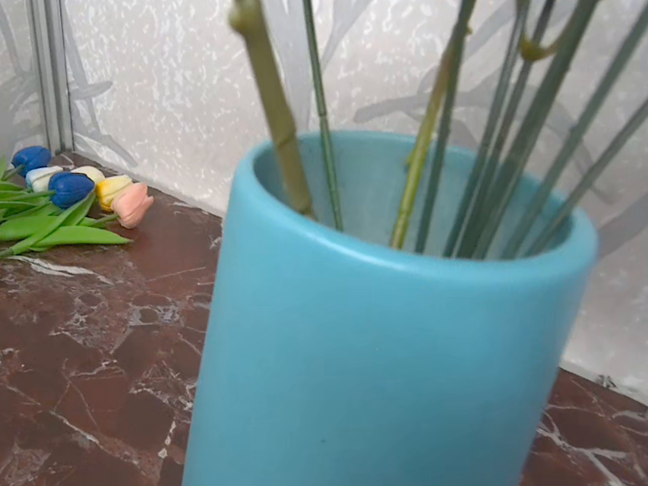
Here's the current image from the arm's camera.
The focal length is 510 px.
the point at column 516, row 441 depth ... 10.8 centimetres
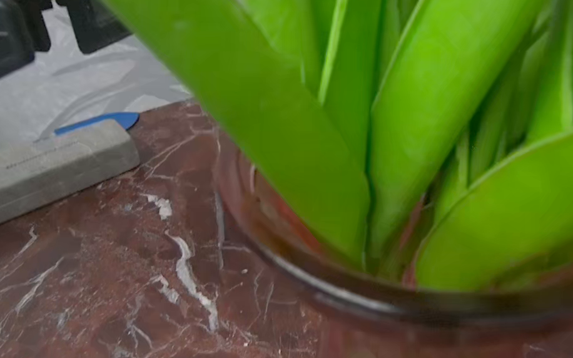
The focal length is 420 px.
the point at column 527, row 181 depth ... 6.5 centimetres
